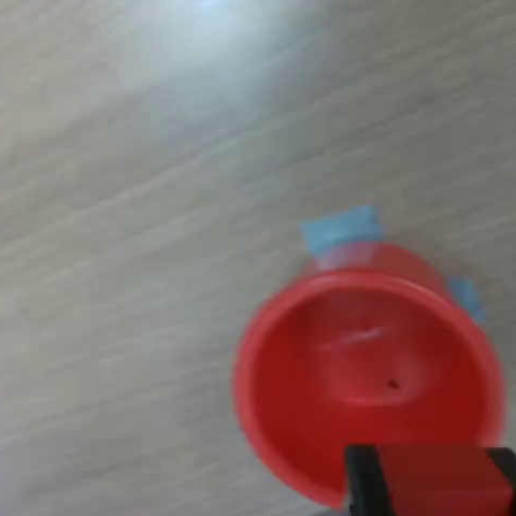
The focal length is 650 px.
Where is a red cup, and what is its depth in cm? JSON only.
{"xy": [364, 354], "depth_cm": 29.9}
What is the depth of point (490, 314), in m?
0.293
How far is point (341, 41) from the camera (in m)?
0.269
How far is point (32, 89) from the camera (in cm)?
29.4
